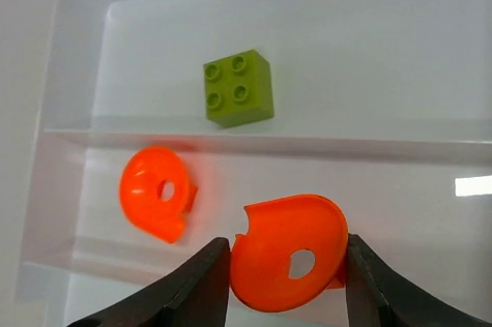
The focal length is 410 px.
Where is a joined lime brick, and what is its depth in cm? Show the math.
Pixel: (236, 80)
Edges: (235, 55), (241, 123)
Span in the image = sqrt((241 - 235)**2 + (123 - 55)**2) = 68 px
True span ~ 3.5 cm
Distance from the camera = focal length * true span / span in the image = 410 * 3.5 / 68 = 21.1 cm
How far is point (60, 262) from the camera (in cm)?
25.8
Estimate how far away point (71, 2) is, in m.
0.252
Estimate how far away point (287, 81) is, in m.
0.223
